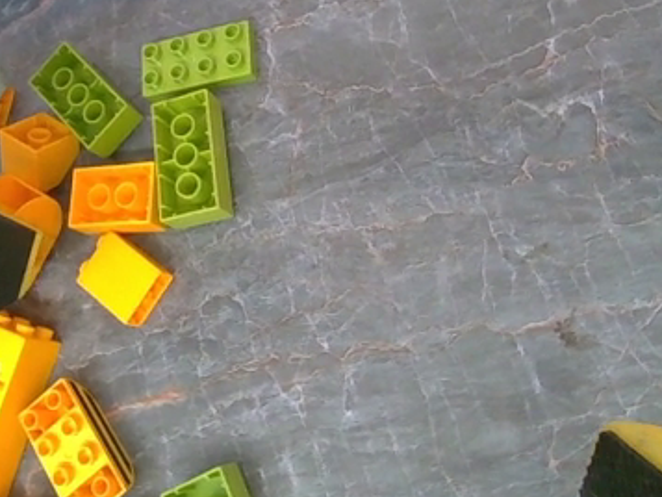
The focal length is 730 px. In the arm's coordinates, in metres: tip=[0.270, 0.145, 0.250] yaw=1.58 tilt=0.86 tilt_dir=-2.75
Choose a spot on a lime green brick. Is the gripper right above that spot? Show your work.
Lime green brick: pixel (214, 56)
Where the gripper would land: (460, 430)
Gap right in the picture ≈ -0.105 m
Gap up in the picture ≈ 0.189 m
Picture right, in the arm's axes = (cos(yaw), sin(yaw)) = (cos(1.58), sin(1.58)) = (-0.009, 1.000)
Picture up, in the arm's axes = (-sin(yaw), cos(yaw)) = (-1.000, -0.009)
Move = gap right × picture right + gap up × picture up = -0.105 × (-0.009, 1.000) + 0.189 × (-1.000, -0.009) = (-0.188, -0.107) m
New position = tip + move = (0.270, 0.145) + (-0.188, -0.107) = (0.082, 0.038) m
Length of the move = √((-0.188)² + (-0.107)²) = 0.216 m
Lined up (within 0.02 m)? 0.216 ≥ 0.02, so no
